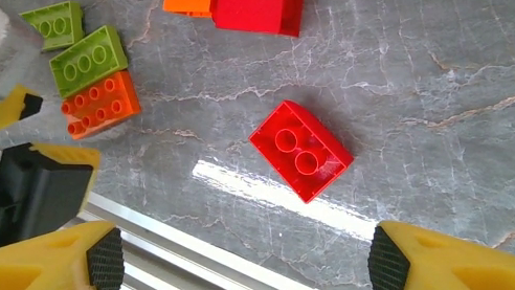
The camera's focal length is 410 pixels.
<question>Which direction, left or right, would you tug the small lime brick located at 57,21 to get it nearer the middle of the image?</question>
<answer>right</answer>
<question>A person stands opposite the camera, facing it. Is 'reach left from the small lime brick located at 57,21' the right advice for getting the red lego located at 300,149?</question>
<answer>yes</answer>
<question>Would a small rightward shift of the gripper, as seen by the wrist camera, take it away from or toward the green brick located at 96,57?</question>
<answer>away from</answer>
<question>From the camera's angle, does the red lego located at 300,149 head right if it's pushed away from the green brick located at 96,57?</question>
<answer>yes</answer>
